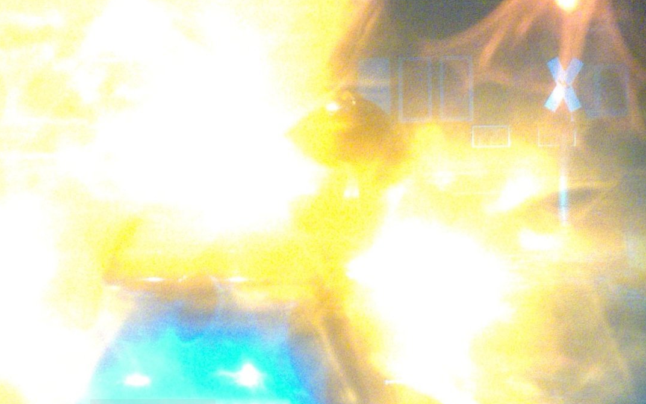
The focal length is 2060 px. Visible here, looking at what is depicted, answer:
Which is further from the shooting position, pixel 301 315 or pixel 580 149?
pixel 580 149

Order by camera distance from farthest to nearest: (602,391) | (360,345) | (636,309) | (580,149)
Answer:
(580,149), (636,309), (602,391), (360,345)

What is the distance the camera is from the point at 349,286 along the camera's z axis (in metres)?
5.79

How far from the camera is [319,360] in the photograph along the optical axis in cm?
573

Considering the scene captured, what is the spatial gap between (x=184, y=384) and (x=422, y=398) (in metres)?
0.68

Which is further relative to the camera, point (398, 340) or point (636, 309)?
point (636, 309)

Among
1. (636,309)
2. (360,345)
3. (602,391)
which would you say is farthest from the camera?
(636,309)

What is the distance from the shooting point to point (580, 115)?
27546 millimetres

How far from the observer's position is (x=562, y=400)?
10098mm

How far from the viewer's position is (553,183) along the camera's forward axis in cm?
2760

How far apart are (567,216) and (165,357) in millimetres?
22233

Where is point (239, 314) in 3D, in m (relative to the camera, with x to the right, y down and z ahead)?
(-0.23, 0.31, 5.70)

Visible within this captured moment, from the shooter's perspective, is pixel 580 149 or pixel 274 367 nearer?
pixel 274 367

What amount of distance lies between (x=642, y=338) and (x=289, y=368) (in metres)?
7.43

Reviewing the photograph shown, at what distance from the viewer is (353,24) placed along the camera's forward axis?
165 ft

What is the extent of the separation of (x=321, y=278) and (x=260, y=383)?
34 cm

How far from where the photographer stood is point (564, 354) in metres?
12.1

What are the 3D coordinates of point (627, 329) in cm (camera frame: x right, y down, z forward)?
(197, 82, 1350)

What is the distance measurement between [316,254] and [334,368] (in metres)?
0.32

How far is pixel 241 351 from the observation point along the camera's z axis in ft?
18.8

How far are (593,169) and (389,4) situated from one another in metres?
23.0

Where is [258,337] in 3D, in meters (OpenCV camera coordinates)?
(-0.18, 0.37, 5.70)

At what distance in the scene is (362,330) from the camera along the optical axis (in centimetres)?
577
